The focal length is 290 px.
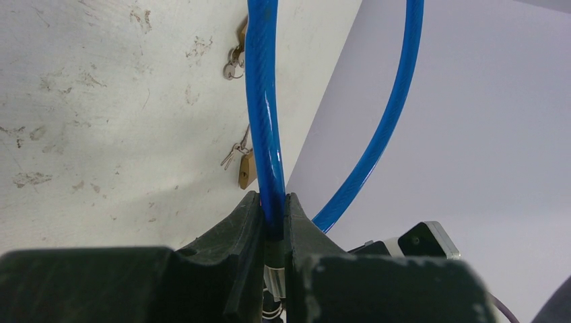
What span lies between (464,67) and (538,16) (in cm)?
17.3

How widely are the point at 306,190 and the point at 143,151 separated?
24.32 inches

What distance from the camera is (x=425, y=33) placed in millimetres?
720

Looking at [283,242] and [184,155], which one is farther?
[184,155]

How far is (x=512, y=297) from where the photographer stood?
2.356 ft

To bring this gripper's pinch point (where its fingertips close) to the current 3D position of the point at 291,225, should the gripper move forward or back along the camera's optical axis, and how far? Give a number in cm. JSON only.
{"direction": "back", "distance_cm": 5.2}

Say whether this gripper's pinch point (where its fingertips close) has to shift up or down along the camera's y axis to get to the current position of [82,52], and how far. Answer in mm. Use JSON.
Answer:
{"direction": "up", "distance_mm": 89}

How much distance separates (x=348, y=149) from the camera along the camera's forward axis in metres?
0.801

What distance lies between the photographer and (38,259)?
0.110 ft

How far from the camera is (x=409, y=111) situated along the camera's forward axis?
2.450ft

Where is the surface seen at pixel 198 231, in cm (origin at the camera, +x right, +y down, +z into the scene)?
(-12.9, 10.0, 44.2)

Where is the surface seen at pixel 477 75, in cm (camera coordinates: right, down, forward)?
(46.7, -21.7, 69.4)

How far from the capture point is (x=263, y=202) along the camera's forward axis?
12.2cm

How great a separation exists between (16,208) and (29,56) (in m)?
0.100

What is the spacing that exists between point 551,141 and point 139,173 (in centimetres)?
85.0

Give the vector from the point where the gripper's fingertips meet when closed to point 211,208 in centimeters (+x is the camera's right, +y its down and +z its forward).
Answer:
(-10.7, 5.1, 30.2)

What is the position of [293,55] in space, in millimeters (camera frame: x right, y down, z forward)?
(17, -182, 482)

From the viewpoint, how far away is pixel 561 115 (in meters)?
0.653

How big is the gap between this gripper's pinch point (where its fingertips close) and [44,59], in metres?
0.157

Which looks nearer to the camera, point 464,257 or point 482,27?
point 482,27

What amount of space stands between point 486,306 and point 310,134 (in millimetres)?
807

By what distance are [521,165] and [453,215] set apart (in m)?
0.192

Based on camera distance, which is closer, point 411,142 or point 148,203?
point 148,203

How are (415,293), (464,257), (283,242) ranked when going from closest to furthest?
(415,293)
(283,242)
(464,257)

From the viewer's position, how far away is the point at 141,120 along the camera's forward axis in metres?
0.251

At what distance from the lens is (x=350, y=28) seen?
28.07 inches

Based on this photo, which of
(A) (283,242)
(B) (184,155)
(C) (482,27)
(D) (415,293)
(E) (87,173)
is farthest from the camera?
(C) (482,27)
